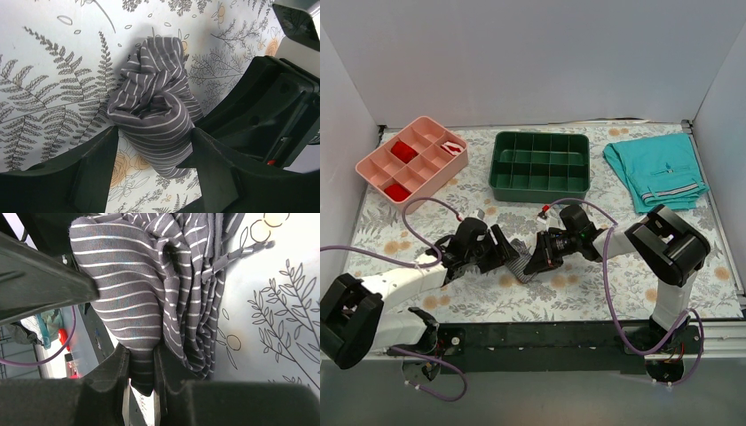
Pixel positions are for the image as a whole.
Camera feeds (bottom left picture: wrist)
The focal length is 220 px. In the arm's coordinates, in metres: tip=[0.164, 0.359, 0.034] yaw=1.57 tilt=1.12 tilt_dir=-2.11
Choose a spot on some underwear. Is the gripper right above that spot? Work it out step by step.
Underwear: at (129, 289)
Spot straight below the gripper: (168, 334)
Gap right in the picture ≈ 0.020 m, after correcting for the viewing angle (in raw pixels, the point is left of the landing spot)
Gap up in the picture ≈ 0.045 m
Picture right, in the arm's axes = (cos(yaw), sin(yaw)) = (cos(1.57), sin(1.57)) = (0.001, 1.000)
Picture up, in the arm's axes = (-sin(yaw), cos(yaw)) = (-1.000, 0.001)
Move = gap right × picture right + gap up × picture up = 0.020 × (0.001, 1.000) + 0.045 × (-1.000, 0.001) = (-0.045, 0.020) m
New position = tip + move = (0.164, 0.359) + (-0.045, 0.020) = (0.119, 0.379) m
Distance to move = √((-0.045)² + 0.020²) = 0.049 m
Lined up (within 0.02 m)? 0.049 ≥ 0.02, so no
